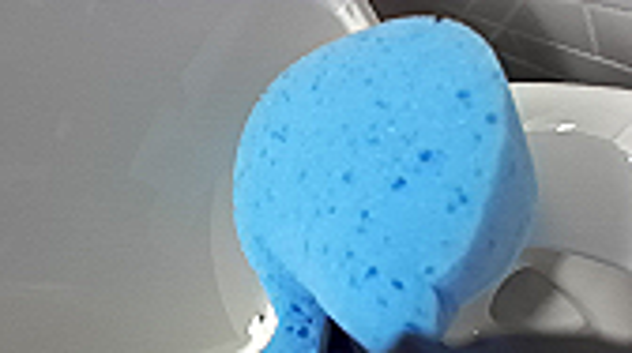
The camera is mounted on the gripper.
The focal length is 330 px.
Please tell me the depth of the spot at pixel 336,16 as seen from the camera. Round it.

Roughly 8 inches.

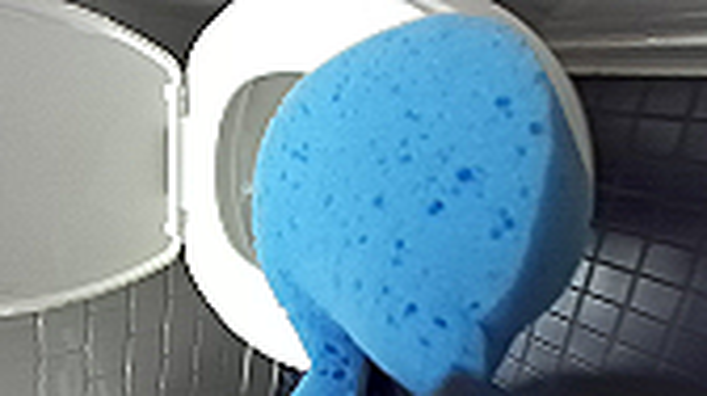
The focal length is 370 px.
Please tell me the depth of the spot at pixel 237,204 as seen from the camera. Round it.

Roughly 20 inches.

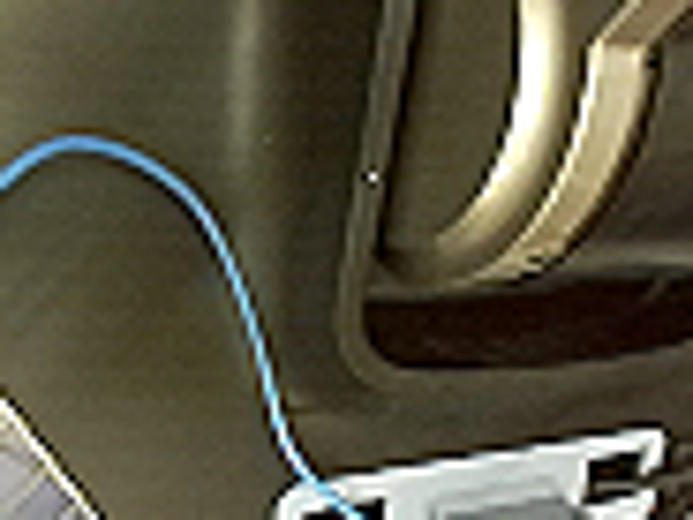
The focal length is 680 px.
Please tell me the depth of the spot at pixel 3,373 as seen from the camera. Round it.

Roughly 8 inches.

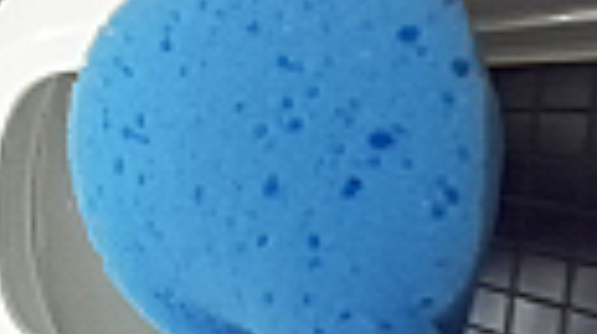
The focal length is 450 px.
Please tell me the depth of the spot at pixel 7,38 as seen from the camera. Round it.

Roughly 15 inches.

